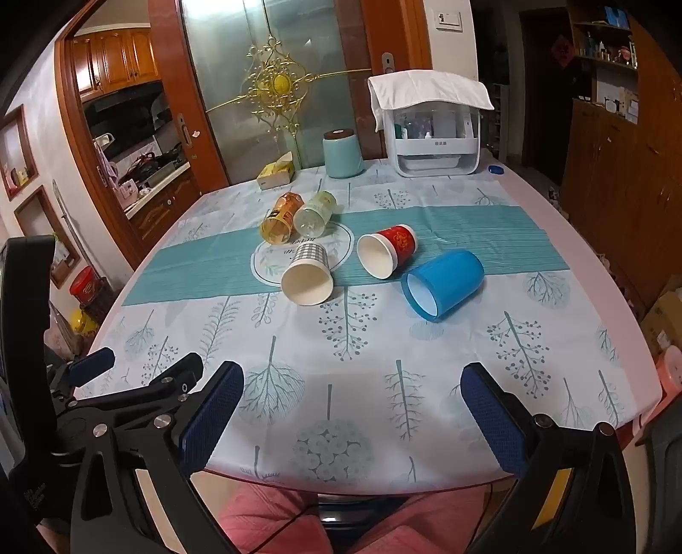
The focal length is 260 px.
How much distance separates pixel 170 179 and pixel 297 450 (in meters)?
2.11

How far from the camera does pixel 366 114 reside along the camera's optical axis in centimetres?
78.7

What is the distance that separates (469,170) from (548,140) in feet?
9.77

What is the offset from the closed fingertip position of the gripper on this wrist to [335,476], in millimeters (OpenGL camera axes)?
(-18, -157, -95)

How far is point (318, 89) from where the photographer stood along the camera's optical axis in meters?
0.71

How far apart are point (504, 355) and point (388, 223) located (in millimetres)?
353

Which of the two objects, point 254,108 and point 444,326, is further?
point 254,108

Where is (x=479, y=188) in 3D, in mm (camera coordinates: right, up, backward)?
(349, 285, -613)

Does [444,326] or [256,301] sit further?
[256,301]

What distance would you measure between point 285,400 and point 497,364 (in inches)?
10.58

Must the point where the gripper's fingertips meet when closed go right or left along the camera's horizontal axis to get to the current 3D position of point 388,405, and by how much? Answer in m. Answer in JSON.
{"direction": "right", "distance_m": 0.040}

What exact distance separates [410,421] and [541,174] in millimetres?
3699

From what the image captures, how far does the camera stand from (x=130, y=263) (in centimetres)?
119.6

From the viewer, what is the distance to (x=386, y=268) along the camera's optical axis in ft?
1.33

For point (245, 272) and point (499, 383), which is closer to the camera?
point (499, 383)

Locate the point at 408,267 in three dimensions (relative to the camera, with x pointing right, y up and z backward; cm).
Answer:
(9.5, 4.1, -42.9)

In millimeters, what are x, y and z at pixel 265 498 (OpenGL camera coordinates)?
(-141, -337, -310)

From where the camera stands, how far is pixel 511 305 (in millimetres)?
341

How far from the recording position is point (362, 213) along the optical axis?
0.57m

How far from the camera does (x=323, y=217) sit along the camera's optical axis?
49.7 centimetres

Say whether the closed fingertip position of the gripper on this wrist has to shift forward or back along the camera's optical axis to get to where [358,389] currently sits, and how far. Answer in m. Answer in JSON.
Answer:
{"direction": "forward", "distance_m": 0.166}

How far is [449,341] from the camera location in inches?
12.58

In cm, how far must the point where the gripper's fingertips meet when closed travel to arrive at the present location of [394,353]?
20.4

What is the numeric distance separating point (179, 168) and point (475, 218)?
2220 mm

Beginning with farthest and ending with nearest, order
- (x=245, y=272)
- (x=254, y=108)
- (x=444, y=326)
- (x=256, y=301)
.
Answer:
(x=254, y=108), (x=245, y=272), (x=256, y=301), (x=444, y=326)

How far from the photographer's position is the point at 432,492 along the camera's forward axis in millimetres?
218

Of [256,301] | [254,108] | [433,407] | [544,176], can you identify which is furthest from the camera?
[544,176]
